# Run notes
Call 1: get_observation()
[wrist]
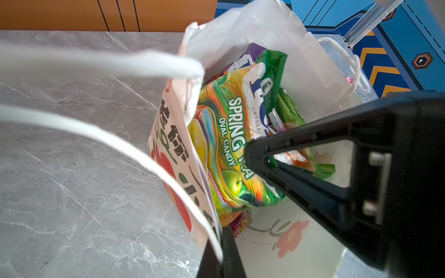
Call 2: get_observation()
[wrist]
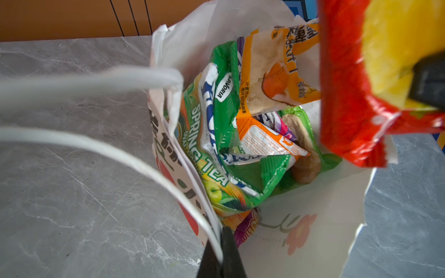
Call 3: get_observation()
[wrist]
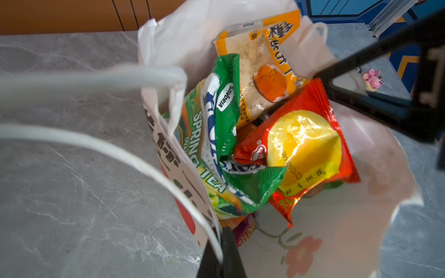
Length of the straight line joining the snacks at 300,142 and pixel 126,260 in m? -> about 0.334 m
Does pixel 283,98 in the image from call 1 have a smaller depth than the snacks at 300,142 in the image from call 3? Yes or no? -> no
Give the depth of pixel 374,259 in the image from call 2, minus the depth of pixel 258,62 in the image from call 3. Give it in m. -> 0.204 m
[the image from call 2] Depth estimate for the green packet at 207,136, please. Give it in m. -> about 0.134 m
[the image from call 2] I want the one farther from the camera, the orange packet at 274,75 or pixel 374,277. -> pixel 374,277
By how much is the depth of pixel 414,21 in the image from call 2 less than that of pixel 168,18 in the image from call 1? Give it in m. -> 0.394 m
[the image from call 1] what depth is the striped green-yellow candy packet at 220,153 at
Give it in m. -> about 0.131 m
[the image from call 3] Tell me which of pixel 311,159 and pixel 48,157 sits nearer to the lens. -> pixel 311,159
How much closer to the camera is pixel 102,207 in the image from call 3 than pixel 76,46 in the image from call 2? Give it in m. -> 0.100 m
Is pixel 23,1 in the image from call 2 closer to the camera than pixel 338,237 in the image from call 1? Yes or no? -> no
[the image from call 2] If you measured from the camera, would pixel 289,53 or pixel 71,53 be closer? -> pixel 289,53
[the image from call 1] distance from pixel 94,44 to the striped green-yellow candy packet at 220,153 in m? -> about 0.454 m
